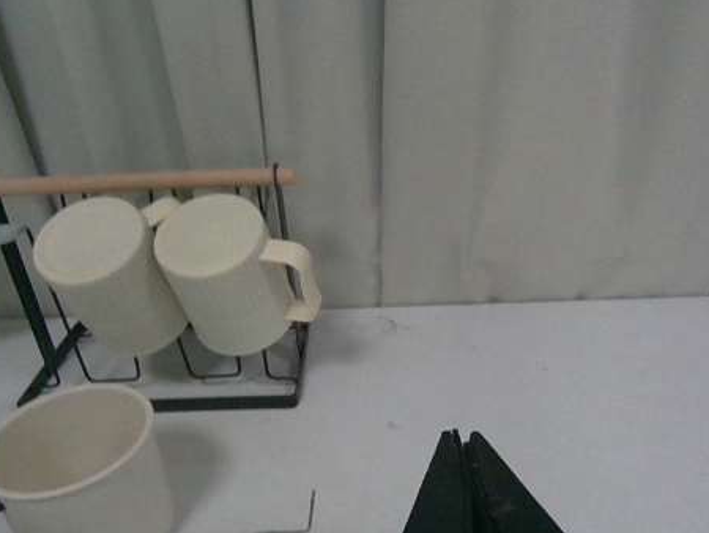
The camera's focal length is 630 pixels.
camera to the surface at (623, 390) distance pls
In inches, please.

19.8

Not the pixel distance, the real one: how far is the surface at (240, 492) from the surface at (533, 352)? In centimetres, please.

28.2

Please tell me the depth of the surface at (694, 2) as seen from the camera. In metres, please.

0.460

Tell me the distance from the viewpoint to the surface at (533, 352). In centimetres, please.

55.5

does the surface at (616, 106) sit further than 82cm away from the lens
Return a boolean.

False

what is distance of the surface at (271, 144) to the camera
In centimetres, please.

52.1

